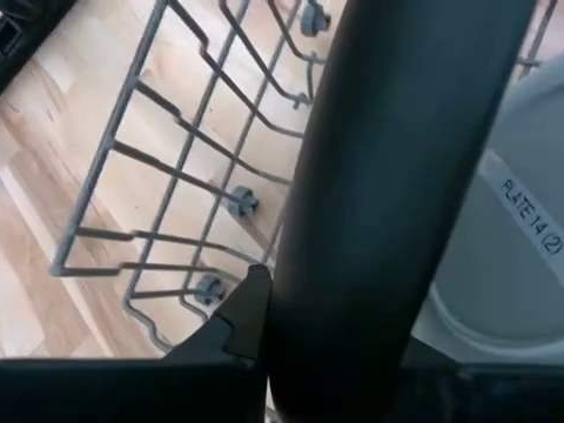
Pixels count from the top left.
further back: point (234, 208) or point (319, 367) - Point (234, 208).
camera-nearest of point (437, 128) and point (196, 66) - Point (437, 128).
depth of point (106, 253) - 37.0 centimeters.
point (210, 121) camera range - 36.7 centimeters.
